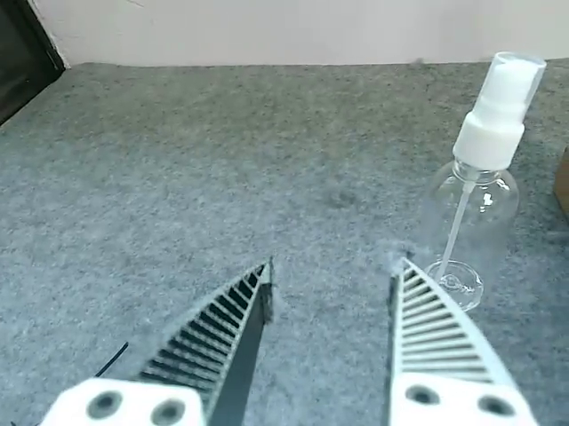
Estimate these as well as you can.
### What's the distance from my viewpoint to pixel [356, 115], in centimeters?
37.7 centimeters.

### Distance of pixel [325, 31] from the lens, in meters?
0.427 meters.

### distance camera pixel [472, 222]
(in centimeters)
18.3 centimeters.

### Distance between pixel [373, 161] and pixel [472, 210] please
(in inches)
6.2 inches.

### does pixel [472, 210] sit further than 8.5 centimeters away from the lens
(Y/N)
Y.

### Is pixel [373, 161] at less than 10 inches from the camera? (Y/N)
N.

